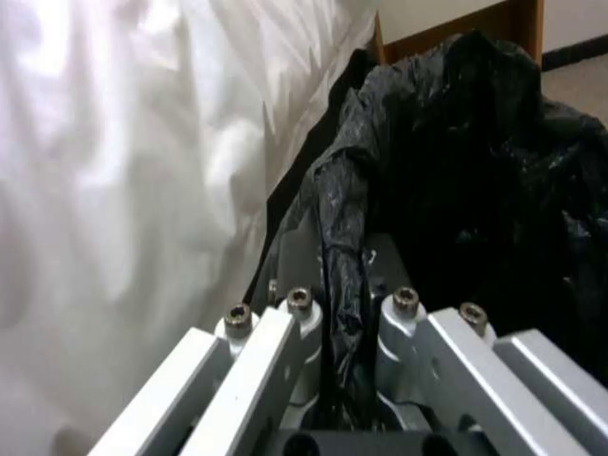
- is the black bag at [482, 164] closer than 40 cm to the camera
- Yes
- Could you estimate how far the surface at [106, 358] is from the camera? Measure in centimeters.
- 15.9 cm
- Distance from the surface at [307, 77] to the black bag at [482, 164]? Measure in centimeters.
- 29.8 cm
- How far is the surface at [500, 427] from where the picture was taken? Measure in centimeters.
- 6.5 cm
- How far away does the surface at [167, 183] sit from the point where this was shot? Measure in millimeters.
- 202 mm
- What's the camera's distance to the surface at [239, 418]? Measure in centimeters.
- 6.6 cm
